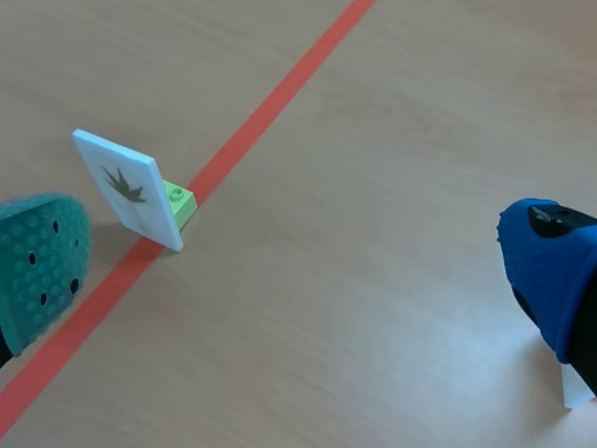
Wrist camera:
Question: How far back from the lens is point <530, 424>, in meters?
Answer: 0.321

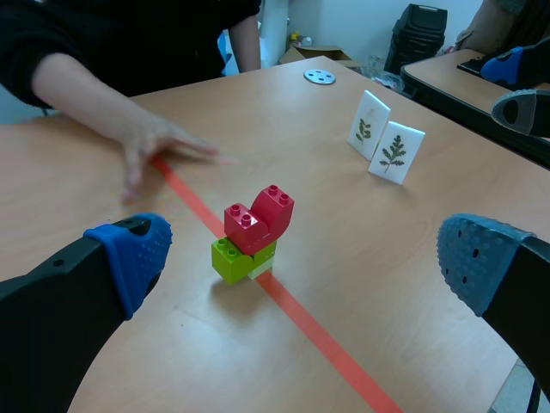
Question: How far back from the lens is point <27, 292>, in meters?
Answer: 0.063

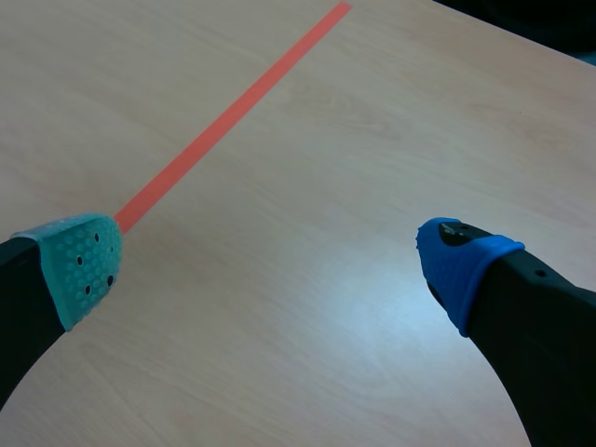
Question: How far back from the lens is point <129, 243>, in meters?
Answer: 0.320

